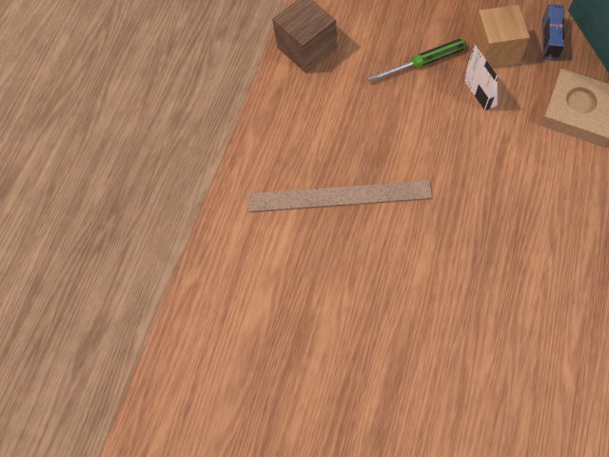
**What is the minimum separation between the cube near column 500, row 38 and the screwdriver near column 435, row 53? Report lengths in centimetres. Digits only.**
1

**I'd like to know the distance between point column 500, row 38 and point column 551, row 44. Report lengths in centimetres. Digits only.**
6

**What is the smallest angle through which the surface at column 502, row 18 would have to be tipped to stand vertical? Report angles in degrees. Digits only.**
90

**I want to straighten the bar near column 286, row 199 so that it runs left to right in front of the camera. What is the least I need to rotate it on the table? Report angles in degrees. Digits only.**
3

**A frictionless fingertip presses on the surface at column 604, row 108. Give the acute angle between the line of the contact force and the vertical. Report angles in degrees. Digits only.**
0

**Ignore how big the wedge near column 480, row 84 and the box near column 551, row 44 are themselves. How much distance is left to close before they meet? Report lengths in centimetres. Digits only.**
7

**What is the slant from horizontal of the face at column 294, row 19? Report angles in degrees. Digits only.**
0

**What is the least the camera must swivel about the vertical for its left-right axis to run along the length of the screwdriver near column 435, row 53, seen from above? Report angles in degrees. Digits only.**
23

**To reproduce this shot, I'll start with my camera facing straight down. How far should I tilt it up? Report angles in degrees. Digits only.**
22

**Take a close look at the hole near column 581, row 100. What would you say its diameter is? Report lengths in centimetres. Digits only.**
3

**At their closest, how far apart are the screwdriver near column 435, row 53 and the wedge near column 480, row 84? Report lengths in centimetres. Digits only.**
3

